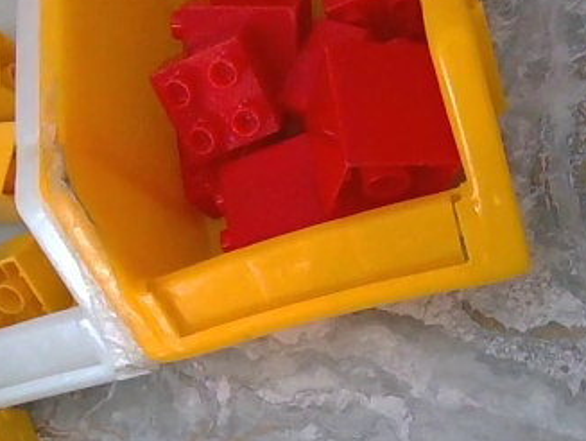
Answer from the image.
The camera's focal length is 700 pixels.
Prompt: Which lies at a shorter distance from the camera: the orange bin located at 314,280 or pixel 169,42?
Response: The orange bin located at 314,280

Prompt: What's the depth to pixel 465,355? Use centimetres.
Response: ~21.0 centimetres

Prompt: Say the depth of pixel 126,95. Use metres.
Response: ~0.237 metres

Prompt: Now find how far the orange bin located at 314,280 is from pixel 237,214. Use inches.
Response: ~1.5 inches

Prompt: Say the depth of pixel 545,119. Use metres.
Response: ~0.227 metres

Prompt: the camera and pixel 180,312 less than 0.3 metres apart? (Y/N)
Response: Y

